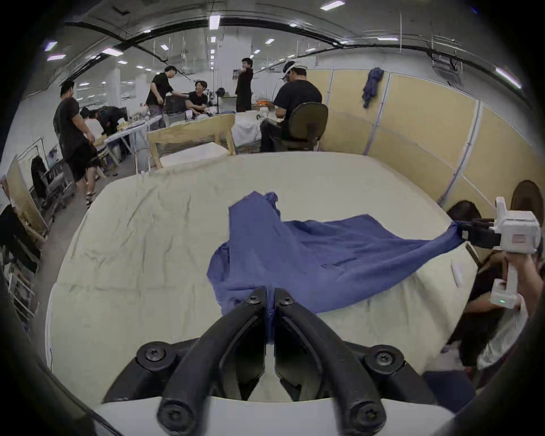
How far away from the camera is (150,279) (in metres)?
0.32

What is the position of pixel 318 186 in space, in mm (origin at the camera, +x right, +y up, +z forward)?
(196, 138, 668)

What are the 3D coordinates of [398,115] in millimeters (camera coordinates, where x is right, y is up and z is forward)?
(1226, 1007, 1031)

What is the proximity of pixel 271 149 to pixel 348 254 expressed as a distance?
1722mm

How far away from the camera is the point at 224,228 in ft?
1.52

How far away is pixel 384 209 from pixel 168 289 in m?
0.81

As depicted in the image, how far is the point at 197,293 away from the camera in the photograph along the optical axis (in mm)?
315

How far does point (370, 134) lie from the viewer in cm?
144.1

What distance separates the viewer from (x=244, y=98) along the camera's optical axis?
2.63 metres

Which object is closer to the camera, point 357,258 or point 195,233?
point 357,258

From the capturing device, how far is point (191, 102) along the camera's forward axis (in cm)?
216.0

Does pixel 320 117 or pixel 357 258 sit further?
pixel 320 117

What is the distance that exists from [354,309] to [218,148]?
119.9 centimetres

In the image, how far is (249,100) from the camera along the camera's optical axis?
2704 millimetres

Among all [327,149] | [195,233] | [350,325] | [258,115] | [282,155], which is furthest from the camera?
[327,149]

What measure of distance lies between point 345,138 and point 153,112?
2.28 meters

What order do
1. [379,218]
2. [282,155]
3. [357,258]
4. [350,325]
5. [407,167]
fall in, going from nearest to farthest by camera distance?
[350,325] < [357,258] < [379,218] < [282,155] < [407,167]

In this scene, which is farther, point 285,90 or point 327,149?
point 327,149

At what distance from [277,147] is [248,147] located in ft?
1.26

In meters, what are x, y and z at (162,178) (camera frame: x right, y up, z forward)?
(-0.540, 0.200, 0.662)

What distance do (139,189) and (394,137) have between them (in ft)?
6.69

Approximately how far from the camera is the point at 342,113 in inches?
67.68

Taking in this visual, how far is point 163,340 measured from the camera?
0.22 metres
